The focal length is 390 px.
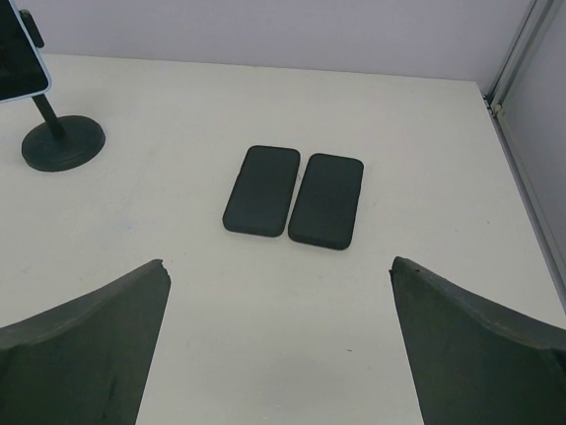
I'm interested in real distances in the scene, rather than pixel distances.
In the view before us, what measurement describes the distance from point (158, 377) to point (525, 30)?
705 millimetres

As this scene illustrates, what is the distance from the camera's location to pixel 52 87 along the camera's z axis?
668 mm

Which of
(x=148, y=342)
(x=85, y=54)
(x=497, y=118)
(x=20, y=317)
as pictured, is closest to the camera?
(x=148, y=342)

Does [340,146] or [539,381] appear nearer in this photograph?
[539,381]

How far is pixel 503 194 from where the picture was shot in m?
0.499

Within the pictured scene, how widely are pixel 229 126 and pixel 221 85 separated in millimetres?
121

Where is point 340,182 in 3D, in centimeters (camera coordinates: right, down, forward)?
(7.4, -3.8, 49.6)

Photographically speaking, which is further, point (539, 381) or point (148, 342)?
point (148, 342)

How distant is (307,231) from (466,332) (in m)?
0.360

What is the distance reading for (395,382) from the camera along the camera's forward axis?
34.4cm

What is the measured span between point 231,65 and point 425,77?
353 millimetres

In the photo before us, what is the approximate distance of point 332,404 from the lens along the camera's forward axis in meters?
0.331

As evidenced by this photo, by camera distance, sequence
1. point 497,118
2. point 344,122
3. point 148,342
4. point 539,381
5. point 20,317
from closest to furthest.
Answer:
1. point 539,381
2. point 148,342
3. point 20,317
4. point 344,122
5. point 497,118

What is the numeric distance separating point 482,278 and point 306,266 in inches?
7.60

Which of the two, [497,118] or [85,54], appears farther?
[85,54]

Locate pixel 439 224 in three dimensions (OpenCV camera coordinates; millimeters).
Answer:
(190, 15, 467)

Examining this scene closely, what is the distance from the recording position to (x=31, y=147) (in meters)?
0.540

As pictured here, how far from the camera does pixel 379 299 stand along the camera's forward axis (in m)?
0.400

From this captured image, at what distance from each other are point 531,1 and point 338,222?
470 millimetres

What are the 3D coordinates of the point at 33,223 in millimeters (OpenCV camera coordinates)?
(-306, 13, 467)

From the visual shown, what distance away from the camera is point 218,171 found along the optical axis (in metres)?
0.527

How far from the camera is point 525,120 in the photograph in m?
0.606

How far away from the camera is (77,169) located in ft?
1.738
